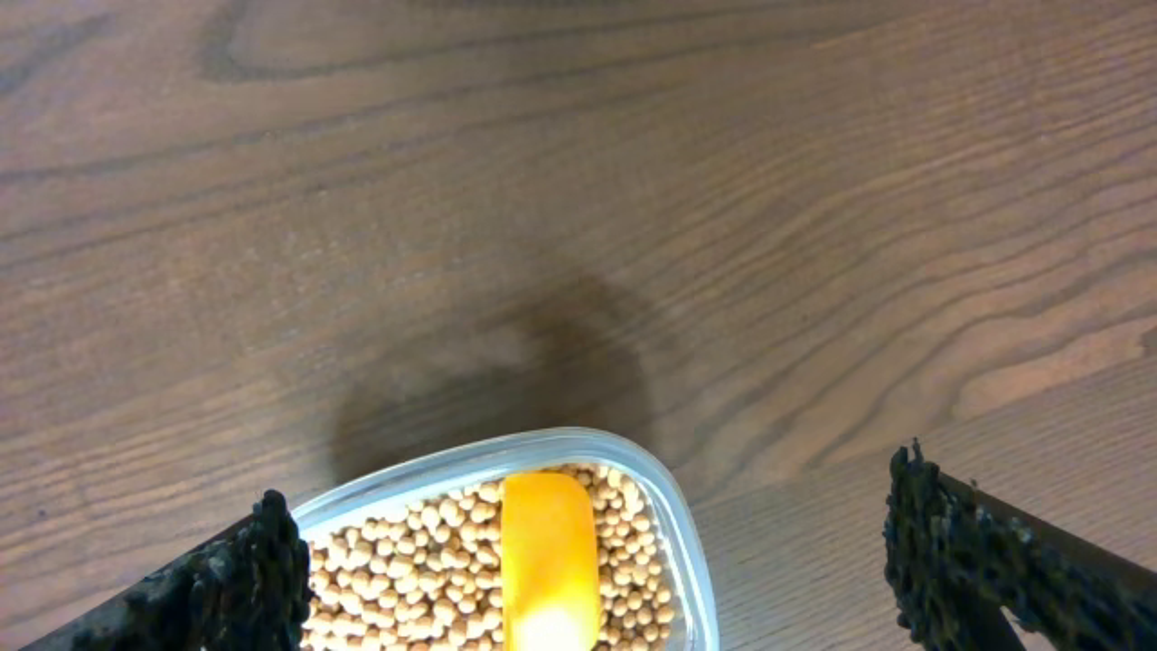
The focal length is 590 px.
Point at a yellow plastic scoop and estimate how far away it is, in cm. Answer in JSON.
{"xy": [552, 604], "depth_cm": 18.2}
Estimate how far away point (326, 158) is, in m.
0.26
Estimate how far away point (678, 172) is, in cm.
27.8
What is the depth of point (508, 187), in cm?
27.0
